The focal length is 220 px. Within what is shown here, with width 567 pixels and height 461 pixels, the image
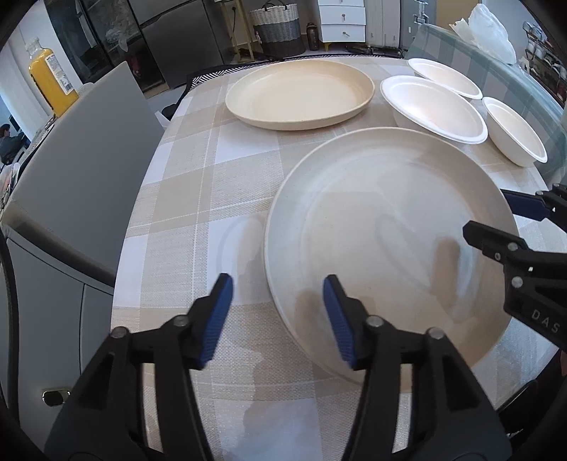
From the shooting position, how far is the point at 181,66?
1.424 meters

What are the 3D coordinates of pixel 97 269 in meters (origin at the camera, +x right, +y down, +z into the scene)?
(-0.411, 0.113, 0.355)

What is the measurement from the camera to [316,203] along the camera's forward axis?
189mm

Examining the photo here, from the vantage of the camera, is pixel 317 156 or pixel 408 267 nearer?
pixel 408 267

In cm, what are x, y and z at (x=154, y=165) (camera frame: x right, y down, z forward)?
(-19.8, -8.7, 29.9)

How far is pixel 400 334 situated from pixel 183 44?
2.096m

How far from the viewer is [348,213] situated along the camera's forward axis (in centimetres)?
18.1

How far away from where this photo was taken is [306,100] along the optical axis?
1.016 feet

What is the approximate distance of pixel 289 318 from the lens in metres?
0.130

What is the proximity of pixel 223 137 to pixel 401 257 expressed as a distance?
27.4cm

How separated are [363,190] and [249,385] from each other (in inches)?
7.80

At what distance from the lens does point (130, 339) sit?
2.35 inches

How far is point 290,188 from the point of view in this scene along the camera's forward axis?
181 mm

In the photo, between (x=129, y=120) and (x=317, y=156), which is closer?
(x=317, y=156)

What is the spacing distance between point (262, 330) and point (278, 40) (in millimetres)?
2044

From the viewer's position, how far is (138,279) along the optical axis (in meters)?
0.200

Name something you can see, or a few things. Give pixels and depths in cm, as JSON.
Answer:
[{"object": "table", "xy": [198, 199], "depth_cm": 24.2}]

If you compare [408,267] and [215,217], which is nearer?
[408,267]
